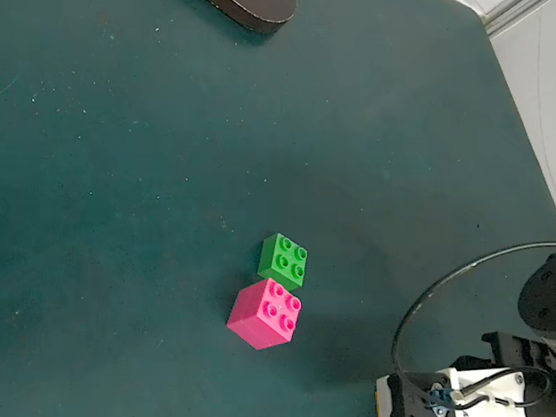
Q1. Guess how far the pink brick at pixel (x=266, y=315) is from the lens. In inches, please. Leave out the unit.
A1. 13.2

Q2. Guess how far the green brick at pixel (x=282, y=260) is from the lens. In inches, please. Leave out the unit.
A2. 15.3

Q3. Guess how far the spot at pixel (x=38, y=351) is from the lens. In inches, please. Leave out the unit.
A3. 10.3

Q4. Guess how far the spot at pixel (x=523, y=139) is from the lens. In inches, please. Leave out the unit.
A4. 32.3

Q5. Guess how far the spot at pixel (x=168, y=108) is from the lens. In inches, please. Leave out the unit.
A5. 15.5

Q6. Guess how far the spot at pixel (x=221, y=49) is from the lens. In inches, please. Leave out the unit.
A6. 18.3

